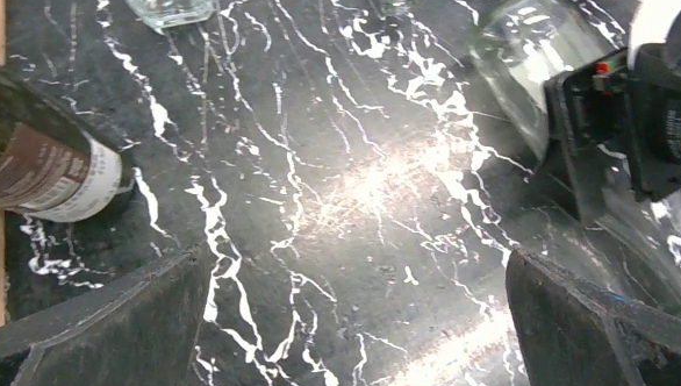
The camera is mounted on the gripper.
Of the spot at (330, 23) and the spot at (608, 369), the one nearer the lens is the spot at (608, 369).
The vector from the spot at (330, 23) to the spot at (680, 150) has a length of 288 mm.
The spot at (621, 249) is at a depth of 403 mm.
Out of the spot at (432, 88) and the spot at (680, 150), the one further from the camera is the spot at (432, 88).
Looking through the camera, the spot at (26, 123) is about 264 mm away.
